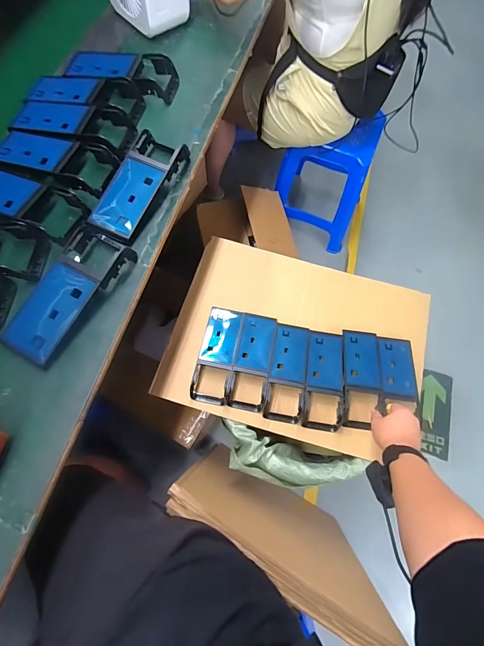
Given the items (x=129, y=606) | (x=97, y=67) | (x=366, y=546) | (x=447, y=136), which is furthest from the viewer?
(x=447, y=136)

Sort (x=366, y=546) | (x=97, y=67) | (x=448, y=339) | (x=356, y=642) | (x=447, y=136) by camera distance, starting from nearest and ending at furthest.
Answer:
(x=356, y=642) → (x=97, y=67) → (x=366, y=546) → (x=448, y=339) → (x=447, y=136)

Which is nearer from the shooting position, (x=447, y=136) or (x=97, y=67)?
(x=97, y=67)

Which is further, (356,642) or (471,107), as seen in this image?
(471,107)

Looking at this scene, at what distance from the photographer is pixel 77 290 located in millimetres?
471

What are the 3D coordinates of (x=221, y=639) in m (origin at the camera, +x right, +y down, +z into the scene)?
(-0.022, 0.347, 0.367)

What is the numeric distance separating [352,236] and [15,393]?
1.332 metres

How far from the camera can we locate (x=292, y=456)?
0.747 meters

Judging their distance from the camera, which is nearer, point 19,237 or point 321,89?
point 19,237

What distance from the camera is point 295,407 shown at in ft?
2.331

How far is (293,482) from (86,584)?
1.286 feet

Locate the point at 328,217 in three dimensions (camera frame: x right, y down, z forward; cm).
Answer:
(39.2, -47.8, 151.2)

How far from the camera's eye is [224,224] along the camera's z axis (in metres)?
1.137

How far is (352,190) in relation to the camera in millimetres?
1144

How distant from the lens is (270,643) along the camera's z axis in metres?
0.377

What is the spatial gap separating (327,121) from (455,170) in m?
1.090

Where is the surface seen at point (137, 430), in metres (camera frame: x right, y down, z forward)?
(-0.338, 0.347, 1.082)

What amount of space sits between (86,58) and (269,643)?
987mm

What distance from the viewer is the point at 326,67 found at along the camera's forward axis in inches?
33.34

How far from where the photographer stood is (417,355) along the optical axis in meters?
0.752

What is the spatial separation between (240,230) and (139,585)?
3.183 feet

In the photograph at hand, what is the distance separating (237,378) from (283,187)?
0.800 m

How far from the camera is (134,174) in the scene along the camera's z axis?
585 mm
